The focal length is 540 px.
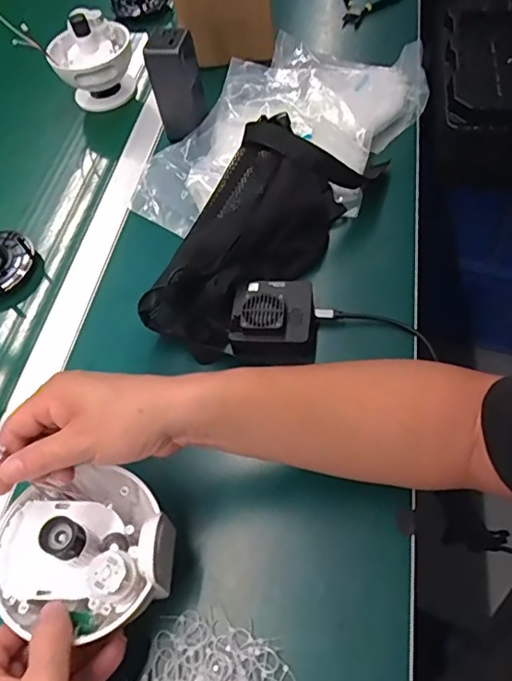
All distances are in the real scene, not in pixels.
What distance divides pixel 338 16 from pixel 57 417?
0.722 m

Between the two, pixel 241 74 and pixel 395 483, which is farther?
pixel 241 74

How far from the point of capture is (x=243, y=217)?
0.526 m

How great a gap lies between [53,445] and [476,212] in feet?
2.669

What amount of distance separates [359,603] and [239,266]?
30.9 centimetres

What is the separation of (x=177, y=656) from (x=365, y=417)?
22.0 centimetres

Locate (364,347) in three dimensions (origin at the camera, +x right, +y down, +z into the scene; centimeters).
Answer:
(10.8, 0.7, 53.6)

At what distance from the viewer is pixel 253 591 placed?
16.62 inches

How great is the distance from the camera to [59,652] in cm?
32.8

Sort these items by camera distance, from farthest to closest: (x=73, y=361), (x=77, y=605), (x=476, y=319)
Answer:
(x=476, y=319) > (x=73, y=361) > (x=77, y=605)

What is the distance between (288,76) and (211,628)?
2.046 ft

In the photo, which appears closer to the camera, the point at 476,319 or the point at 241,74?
the point at 241,74

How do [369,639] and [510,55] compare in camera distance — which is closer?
[369,639]

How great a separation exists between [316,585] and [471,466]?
152 millimetres

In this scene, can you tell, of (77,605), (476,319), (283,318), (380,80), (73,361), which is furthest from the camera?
(476,319)

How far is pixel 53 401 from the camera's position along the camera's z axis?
0.360 metres

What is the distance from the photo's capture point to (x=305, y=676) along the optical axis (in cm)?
39.0

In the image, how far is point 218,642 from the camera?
40.3 cm

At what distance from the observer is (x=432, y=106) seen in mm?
735

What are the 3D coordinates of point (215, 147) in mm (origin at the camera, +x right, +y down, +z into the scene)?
(-48, -228, 633)

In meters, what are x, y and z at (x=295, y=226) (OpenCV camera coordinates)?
(0.041, -0.119, 0.558)

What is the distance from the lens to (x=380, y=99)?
2.158ft

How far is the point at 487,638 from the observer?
0.323m
